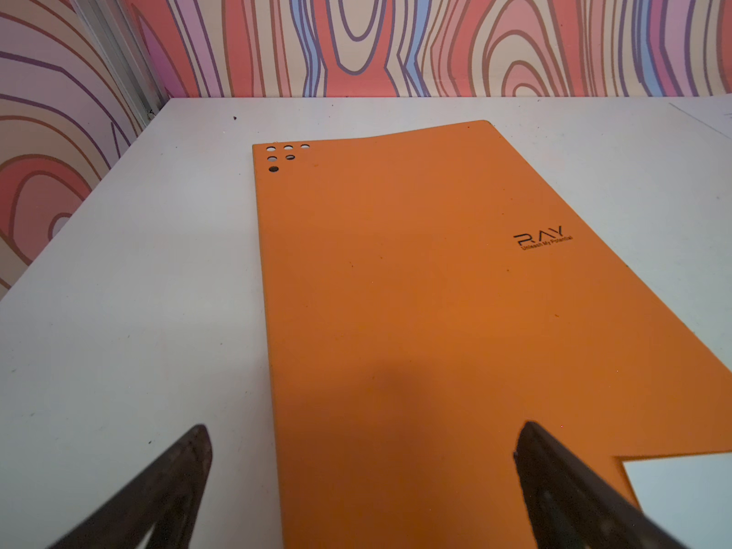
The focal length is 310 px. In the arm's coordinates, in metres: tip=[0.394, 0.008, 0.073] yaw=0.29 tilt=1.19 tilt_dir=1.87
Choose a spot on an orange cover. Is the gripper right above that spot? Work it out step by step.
Orange cover: at (445, 328)
Spot straight below the gripper: (360, 481)
Error right in the picture ~ 0.051 m
Error up in the picture ~ 0.069 m
Picture right, in the arm's axes = (cos(yaw), sin(yaw)) = (cos(0.29), sin(0.29)) = (0.958, 0.286)
Picture up, in the arm's axes = (-sin(yaw), cos(yaw)) = (-0.286, 0.958)
Move = error right * picture right + error up * picture up = 0.051 * (0.958, 0.286) + 0.069 * (-0.286, 0.958) = (0.029, 0.081) m
New position = tip + move = (0.394, 0.008) + (0.029, 0.081) = (0.423, 0.089) m
Distance to move = sqrt(0.029**2 + 0.081**2) = 0.086 m
Lined up (within 0.02 m)? 0.086 >= 0.02, so no
